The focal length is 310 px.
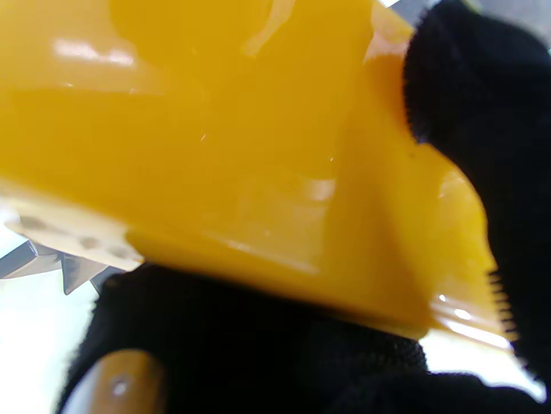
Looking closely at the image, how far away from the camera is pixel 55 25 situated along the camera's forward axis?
0.185ft

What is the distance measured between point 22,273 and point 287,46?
0.734 meters

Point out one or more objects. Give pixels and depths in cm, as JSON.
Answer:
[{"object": "box", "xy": [200, 143], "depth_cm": 6.3}]

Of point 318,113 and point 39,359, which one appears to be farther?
point 39,359

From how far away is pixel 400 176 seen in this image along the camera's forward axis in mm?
82

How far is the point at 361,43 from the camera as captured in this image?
0.263ft

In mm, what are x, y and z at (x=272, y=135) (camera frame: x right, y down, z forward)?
(-1, -16, 70)

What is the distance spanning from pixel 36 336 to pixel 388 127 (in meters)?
0.757

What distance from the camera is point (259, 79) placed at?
0.228 feet

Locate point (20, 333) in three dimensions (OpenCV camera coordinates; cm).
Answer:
(-48.0, 23.8, 60.9)

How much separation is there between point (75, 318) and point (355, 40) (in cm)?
69.5

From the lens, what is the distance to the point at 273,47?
0.071 metres

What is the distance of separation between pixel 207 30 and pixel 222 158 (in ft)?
0.088

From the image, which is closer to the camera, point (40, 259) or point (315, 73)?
point (315, 73)

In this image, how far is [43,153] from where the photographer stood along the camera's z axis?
5.4 cm

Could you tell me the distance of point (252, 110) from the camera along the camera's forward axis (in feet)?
0.224

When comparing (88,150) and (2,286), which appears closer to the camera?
(88,150)

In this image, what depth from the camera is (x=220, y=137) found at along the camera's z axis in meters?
0.065
